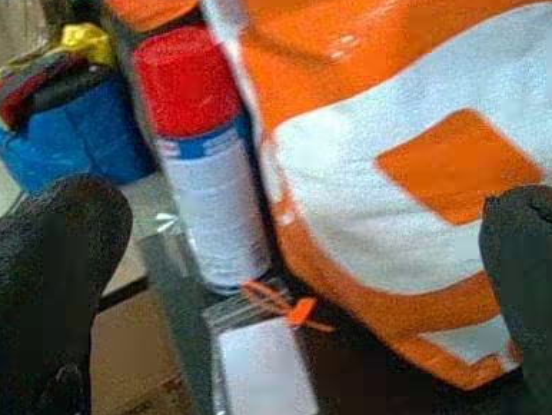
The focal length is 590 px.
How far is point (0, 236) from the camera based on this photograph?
2.86 inches

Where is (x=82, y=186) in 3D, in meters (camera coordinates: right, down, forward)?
(-0.030, -0.003, 0.089)

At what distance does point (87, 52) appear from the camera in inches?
58.05

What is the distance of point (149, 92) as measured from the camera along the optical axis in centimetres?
35.3

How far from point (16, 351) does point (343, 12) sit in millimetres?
211

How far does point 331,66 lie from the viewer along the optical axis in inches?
10.13

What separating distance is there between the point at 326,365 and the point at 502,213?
0.311 meters

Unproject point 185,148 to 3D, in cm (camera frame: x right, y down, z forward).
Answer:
(-5.8, -3.8, 36.9)

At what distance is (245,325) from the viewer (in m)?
0.425

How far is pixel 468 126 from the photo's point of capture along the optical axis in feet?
0.864

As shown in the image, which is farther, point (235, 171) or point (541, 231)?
point (235, 171)

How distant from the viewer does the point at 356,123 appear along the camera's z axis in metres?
0.266

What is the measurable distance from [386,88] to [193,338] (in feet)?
0.844

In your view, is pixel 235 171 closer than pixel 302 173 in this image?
No

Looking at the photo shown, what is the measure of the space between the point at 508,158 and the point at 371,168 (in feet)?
0.207

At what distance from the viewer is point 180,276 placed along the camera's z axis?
48.4 centimetres

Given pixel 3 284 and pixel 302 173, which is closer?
pixel 3 284

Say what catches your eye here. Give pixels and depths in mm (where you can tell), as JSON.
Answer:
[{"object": "small clear card holder", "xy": [258, 375]}, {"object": "red-capped white spray can", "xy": [206, 159], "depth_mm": 374}]
